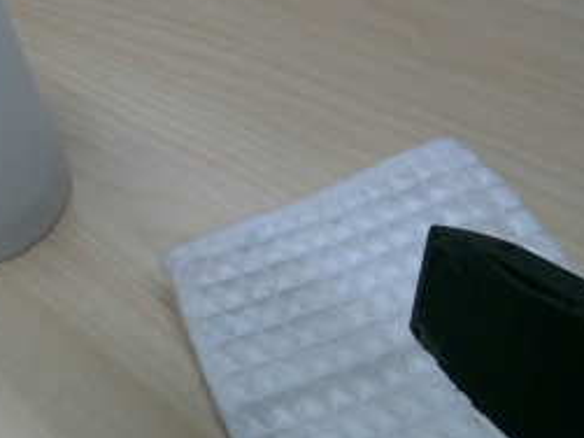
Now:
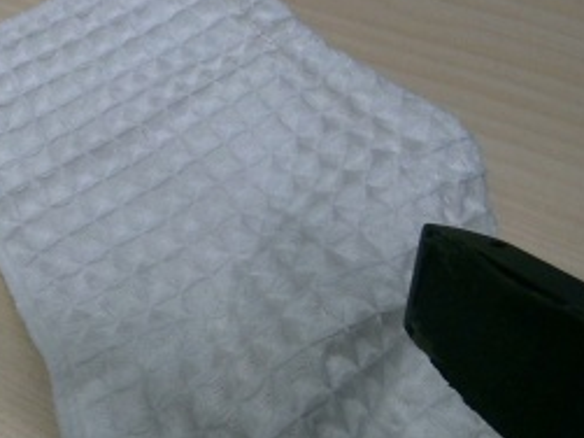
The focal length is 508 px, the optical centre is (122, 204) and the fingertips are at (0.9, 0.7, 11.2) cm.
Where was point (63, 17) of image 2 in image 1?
[316, 218]
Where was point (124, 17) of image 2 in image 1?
[378, 228]
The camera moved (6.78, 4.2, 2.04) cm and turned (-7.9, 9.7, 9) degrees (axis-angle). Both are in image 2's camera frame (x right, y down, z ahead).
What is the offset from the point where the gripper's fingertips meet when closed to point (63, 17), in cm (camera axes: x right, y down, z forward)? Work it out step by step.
Same point in image 1: (316, 218)
Lens distortion: small
Without the rotation = (316, 218) rotated by (7.9, -9.7, -9) degrees = (219, 126)
Disparity in x = 219 - 63 = 156 px
Pixels from centre = 219 - 122 = 97 px
Depth = (focal length * move right - pixels from centre * move ahead) / disparity = (508 * 6.78 - 97 * 2.04) / 156 = (3444.24 - 197.88) / 156 = 3246.36 / 156 = 20.8 cm
Right of the camera = (x - centre x) * depth / focal length = (63 - 122) * 20.8 / 508 = -2.4 cm
Down from the camera = (y - centre y) * depth / focal length = (17 - 204) * 20.8 / 508 = -7.7 cm
Offset = (right, down, depth) - fingertips = (-2.4, -7.7, 20.8) - (0.9, 0.7, 11.2) = (-3.3, -8.4, 9.6) cm
Would the fingertips close on that exact spot? no
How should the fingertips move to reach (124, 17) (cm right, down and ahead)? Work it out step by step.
Same point in image 1: (378, 228)
Lens distortion: small
Without the rotation = (378, 228) rotated by (7.9, -9.7, -9) degrees = (275, 127)
Disparity in x = 275 - 124 = 151 px
Pixels from centre = 275 - 122 = 153 px
Depth = (focal length * move right - pixels from centre * move ahead) / disparity = (508 * 6.78 - 153 * 2.04) / 151 = (3444.24 - 312.12) / 151 = 3132.12 / 151 = 20.7 cm
Right of the camera = (x - centre x) * depth / focal length = (124 - 122) * 20.7 / 508 = 0.1 cm
Down from the camera = (y - centre y) * depth / focal length = (17 - 204) * 20.7 / 508 = -7.6 cm
Offset = (right, down, depth) - fingertips = (0.1, -7.6, 20.7) - (0.9, 0.7, 11.2) = (-0.8, -8.3, 9.5) cm
Would the fingertips close on that exact spot? no
